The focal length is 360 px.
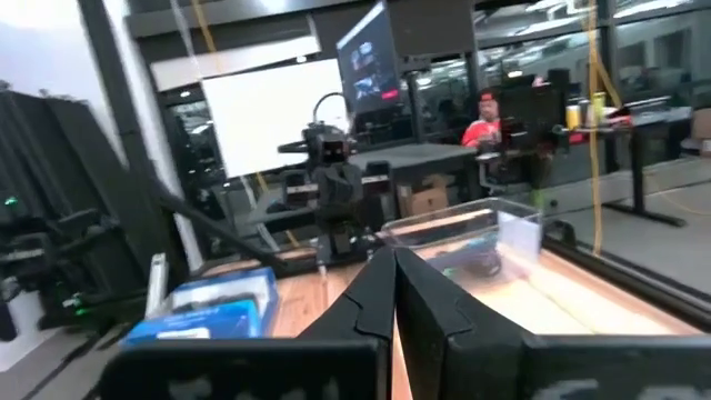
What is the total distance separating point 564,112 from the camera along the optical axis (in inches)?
89.19

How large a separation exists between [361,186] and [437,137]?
3.309m

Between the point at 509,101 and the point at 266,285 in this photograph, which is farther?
the point at 509,101

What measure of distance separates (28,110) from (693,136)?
5.507 m

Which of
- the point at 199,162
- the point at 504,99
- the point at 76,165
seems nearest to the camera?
the point at 504,99

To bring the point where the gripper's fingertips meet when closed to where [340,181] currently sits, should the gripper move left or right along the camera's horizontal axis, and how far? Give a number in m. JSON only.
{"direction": "left", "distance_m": 0.048}

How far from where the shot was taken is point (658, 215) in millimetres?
2664

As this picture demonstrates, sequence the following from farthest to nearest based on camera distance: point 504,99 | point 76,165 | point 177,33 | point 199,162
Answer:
point 199,162 → point 177,33 → point 76,165 → point 504,99

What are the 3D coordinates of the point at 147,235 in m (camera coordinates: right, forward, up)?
(-0.428, 0.709, -0.071)

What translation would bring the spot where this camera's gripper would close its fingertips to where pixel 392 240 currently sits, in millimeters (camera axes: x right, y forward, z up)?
(43, 550, -57)

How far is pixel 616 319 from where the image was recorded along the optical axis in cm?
43.6

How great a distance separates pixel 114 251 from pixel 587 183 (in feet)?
13.962

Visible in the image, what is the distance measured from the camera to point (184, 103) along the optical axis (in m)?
3.387

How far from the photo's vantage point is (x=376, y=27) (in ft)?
3.841

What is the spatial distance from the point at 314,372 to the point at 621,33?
15.919 feet

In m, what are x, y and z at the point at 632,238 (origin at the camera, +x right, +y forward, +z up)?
(1.826, 2.421, -0.267)

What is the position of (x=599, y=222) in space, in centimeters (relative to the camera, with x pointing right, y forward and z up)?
(183.8, 278.6, -18.5)

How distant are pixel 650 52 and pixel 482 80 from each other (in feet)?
5.883

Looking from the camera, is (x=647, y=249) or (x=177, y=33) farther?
(x=177, y=33)

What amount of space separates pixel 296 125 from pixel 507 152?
1704 millimetres

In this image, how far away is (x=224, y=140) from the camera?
303.0 centimetres

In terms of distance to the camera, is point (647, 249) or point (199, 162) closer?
point (647, 249)

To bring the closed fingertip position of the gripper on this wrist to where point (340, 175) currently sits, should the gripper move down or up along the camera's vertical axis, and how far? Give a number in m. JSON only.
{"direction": "up", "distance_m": 0.059}

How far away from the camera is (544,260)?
0.618 metres

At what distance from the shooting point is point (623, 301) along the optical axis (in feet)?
1.533

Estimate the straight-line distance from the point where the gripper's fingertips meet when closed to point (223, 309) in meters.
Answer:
0.465

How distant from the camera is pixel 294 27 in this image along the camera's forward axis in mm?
3081
